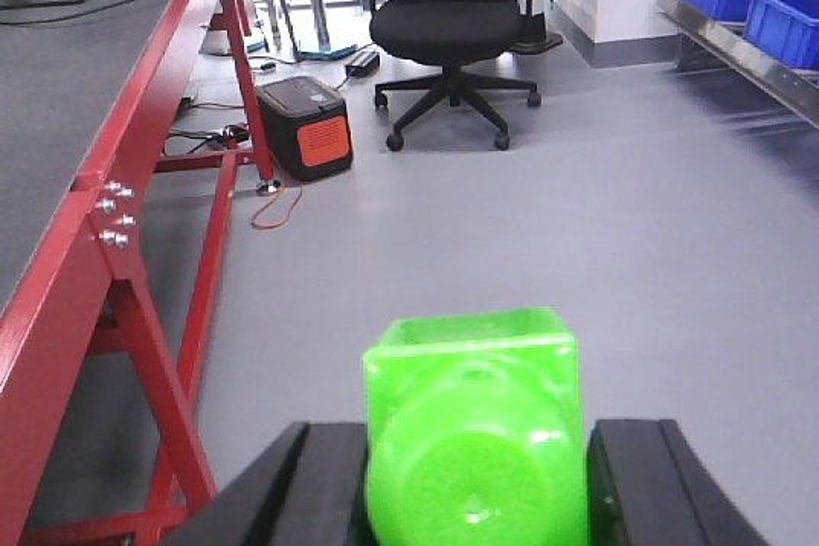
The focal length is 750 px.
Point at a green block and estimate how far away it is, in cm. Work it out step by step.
Pixel: (476, 476)
Opposite edges: (366, 489), (584, 478)
Apparent span = √((584 - 366)² + (489 - 478)²) = 218 px
Physical span ≈ 2.8 cm
Depth = focal length · physical span / apparent span = 750 · 2.8 / 218 = 9.6 cm
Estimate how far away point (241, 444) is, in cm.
156.9
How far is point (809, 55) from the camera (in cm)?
213.2
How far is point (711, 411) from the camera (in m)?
1.606
